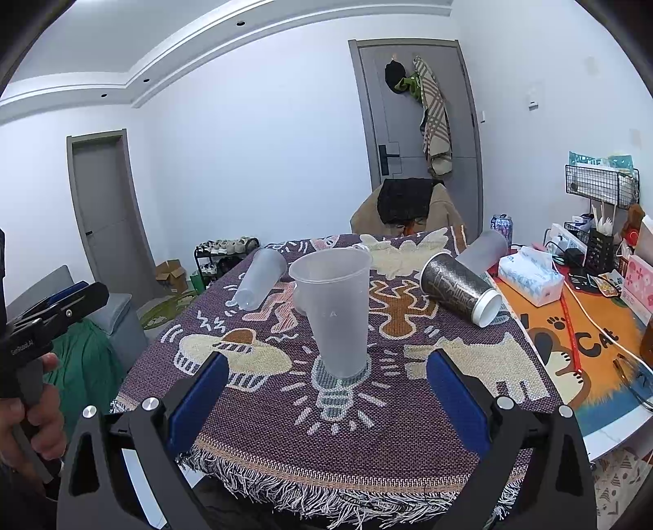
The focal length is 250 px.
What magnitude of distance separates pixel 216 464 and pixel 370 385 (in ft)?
0.70

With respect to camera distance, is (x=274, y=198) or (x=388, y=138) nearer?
(x=388, y=138)

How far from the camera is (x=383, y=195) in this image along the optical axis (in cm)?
120.1

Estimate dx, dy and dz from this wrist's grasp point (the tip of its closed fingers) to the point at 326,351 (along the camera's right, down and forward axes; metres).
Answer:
(-0.001, 0.051, 0.162)

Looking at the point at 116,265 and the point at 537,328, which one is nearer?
the point at 537,328

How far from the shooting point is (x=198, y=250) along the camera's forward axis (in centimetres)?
217.1

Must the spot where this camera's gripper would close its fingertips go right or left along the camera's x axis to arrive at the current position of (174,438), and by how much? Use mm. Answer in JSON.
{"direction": "left", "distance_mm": 49}

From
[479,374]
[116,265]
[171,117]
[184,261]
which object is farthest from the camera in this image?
[184,261]

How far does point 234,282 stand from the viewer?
630 mm

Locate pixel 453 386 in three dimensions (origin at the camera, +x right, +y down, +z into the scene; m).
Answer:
(0.050, 0.042, 0.083)

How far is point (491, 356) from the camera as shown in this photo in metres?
0.28

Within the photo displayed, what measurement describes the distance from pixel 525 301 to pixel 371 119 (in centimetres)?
174.4

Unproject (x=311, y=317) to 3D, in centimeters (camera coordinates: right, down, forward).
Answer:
(-1.7, 4.2, 27.1)

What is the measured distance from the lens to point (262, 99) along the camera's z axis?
1654 millimetres

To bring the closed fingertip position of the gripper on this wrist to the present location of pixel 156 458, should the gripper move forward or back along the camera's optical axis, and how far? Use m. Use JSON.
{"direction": "back", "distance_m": 0.089}

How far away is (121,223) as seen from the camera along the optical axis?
2.01 metres

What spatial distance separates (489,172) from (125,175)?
348.5cm

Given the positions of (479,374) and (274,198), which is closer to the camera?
(479,374)

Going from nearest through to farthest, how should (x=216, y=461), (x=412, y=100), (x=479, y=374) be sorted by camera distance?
(x=216, y=461), (x=479, y=374), (x=412, y=100)

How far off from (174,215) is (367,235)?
7.852 ft

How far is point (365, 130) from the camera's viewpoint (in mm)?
1647

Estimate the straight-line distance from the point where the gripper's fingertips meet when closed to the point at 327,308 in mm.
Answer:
122

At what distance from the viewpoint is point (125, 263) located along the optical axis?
211.4 cm

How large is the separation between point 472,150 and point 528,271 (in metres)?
1.67

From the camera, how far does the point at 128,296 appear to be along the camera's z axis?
1311 mm

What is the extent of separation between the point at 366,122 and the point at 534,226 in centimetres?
136.6

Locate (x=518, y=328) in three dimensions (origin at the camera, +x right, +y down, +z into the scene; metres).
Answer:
(0.305, 0.079, 0.306)
